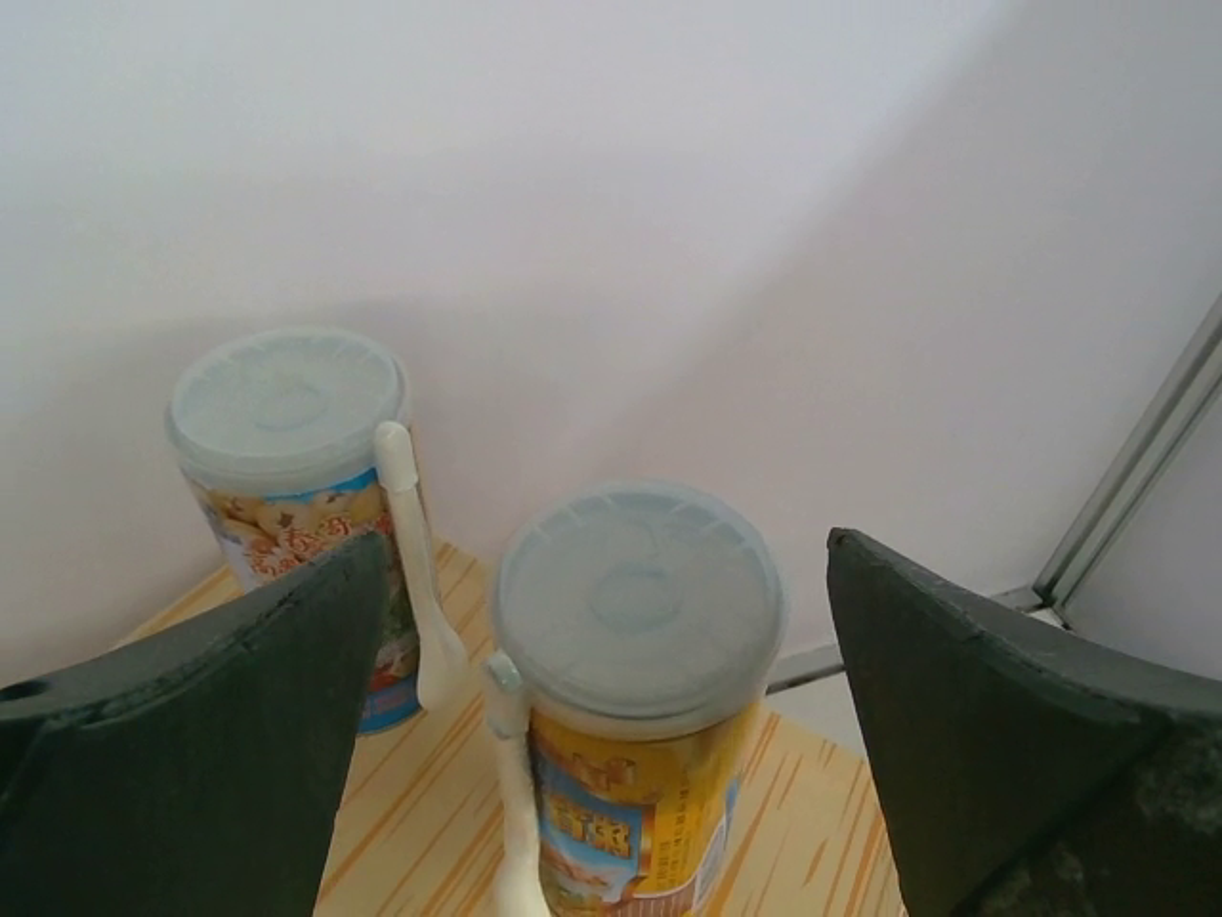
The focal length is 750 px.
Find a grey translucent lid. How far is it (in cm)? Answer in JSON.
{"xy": [638, 597], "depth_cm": 15.9}
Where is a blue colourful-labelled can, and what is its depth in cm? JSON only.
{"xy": [277, 533], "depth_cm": 20.3}
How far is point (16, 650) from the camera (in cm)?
39.0
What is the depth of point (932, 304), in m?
0.472
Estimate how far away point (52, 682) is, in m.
0.078
